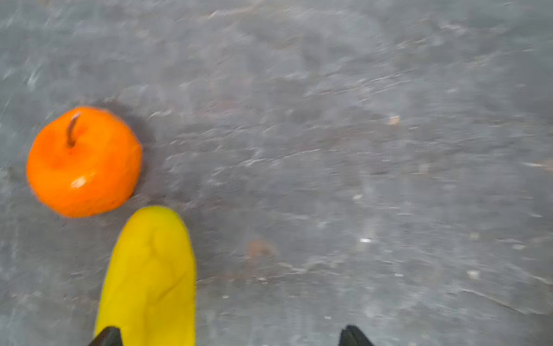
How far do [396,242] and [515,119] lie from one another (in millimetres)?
148

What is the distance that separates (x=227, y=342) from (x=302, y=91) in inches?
6.79

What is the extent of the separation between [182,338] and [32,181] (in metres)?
0.113

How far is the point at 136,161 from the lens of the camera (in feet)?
0.578

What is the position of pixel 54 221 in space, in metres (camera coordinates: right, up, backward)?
(-0.142, -0.029, -0.177)

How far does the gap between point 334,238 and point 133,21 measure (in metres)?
0.214

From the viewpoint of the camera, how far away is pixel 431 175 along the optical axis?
252 mm

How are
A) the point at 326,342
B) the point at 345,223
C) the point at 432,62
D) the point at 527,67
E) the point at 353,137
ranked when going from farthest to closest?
the point at 527,67
the point at 432,62
the point at 353,137
the point at 345,223
the point at 326,342

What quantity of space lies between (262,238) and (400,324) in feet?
0.331

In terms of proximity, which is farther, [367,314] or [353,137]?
[353,137]

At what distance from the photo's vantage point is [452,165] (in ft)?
0.850

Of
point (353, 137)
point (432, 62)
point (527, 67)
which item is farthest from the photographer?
point (527, 67)

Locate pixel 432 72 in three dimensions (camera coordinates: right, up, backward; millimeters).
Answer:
(124, 77, -279)

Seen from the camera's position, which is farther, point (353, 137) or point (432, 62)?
point (432, 62)

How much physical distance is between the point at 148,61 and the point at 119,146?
8.6cm

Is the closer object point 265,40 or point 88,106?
point 88,106

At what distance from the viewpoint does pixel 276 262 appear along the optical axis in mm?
206

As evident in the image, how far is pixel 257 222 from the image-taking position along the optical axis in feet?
0.690

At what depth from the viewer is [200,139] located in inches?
8.48

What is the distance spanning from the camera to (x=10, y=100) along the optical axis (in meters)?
0.188

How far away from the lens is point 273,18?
258 mm

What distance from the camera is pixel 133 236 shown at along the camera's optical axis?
6.04 inches

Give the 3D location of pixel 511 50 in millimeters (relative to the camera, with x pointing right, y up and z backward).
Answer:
(199, 100, -306)
